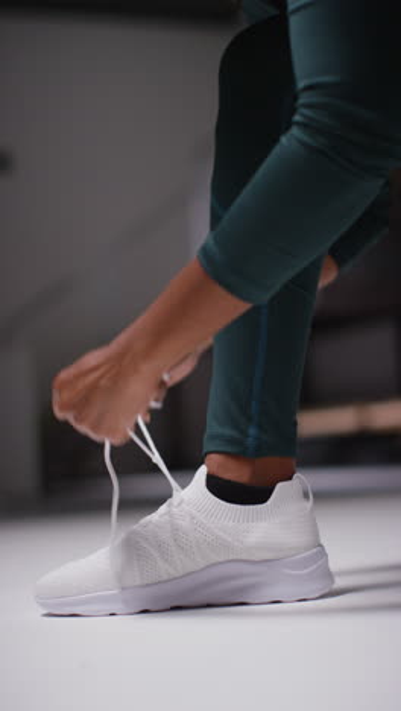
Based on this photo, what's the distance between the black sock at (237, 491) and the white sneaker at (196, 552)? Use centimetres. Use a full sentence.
Taking depth into account, the black sock at (237, 491) and the white sneaker at (196, 552) are 7 cm apart.
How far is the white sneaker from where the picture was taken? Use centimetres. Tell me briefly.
The white sneaker is at a depth of 126 cm.
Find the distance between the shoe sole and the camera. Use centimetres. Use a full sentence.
The shoe sole has a depth from the camera of 126 cm.
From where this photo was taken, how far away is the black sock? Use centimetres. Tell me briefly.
The black sock is at a depth of 129 cm.
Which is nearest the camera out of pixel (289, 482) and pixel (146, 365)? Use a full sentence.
Looking at pixel (289, 482) and pixel (146, 365), what sits nearer the lens is pixel (146, 365).
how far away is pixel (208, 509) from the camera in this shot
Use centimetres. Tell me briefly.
Pixel (208, 509) has a depth from the camera of 127 cm.
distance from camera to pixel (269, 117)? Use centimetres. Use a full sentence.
The estimated depth of pixel (269, 117) from the camera is 131 cm.
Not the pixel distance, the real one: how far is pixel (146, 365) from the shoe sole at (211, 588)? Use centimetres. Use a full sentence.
The straight-line distance between pixel (146, 365) and the shoe sole at (211, 588) is 26 cm.
